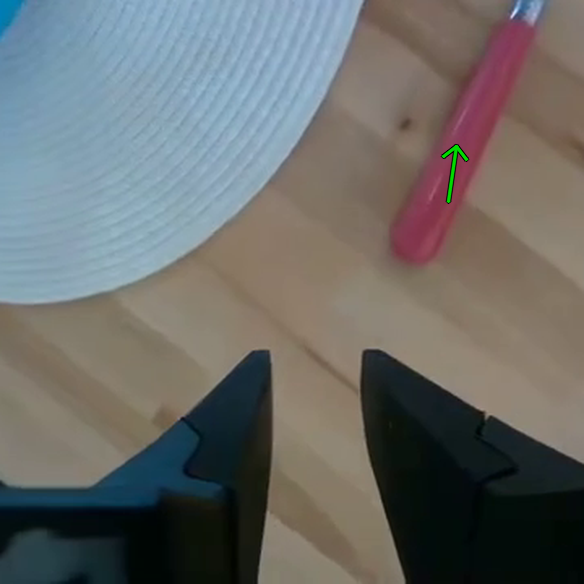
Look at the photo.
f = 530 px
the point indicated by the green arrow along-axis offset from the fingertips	11.1 cm
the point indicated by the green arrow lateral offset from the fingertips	5.7 cm right
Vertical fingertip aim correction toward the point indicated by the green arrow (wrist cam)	Up
